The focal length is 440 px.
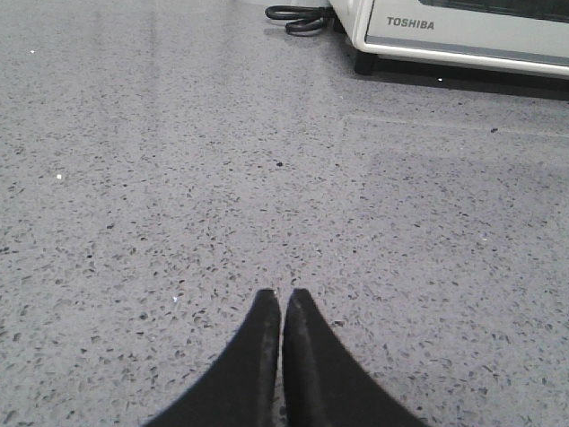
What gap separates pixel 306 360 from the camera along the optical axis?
3.14 inches

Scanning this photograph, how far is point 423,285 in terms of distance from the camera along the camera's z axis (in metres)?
0.193

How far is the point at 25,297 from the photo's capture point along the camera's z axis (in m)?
0.164

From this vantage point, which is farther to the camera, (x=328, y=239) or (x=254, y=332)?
(x=328, y=239)

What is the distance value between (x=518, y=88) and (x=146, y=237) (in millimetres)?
375

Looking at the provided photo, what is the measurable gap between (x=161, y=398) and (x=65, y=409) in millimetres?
28

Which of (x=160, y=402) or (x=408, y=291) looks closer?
(x=160, y=402)

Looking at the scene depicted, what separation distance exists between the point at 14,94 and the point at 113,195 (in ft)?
0.445

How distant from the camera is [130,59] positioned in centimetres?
36.5

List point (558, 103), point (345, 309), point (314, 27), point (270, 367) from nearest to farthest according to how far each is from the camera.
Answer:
point (270, 367)
point (345, 309)
point (558, 103)
point (314, 27)

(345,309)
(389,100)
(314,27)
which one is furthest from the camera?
(314,27)

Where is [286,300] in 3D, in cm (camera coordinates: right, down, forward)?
(0.1, 2.0, 10.4)

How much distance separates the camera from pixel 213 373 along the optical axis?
7.6 cm

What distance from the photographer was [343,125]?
31.2 centimetres

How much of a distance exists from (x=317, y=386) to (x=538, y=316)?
15.3 centimetres

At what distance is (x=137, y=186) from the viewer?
0.225m

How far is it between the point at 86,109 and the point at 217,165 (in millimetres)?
103

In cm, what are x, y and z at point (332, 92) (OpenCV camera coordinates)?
(3.9, -9.9, 35.8)

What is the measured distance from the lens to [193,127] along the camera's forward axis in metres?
0.282

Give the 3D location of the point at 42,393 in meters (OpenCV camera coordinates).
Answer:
(-0.073, 0.054, 0.137)

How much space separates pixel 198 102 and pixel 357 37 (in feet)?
0.488

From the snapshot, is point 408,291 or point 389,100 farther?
point 389,100

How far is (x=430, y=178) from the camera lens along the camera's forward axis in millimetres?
267
